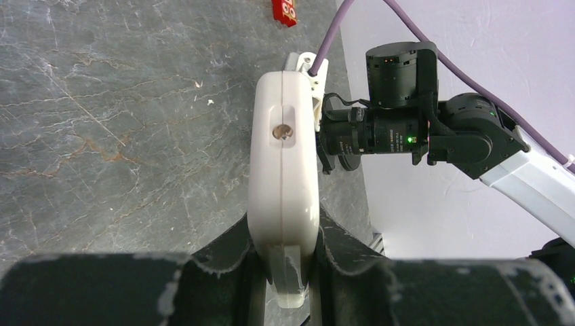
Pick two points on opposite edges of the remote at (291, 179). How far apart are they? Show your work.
True size ≈ 1.7 cm
Edge pixels: (249, 177), (317, 181)
Size in pixels = √((317 − 249)² + (181 − 177)²) = 68 px
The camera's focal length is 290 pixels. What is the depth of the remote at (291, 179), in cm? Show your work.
Distance = focal length × true size / size in pixels = 290 × 1.7 / 68 = 7.2 cm
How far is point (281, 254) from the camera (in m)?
0.076
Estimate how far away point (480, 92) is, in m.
0.338
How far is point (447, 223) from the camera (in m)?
0.750
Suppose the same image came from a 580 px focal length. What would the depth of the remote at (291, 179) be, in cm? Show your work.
Distance = focal length × true size / size in pixels = 580 × 1.7 / 68 = 14.5 cm
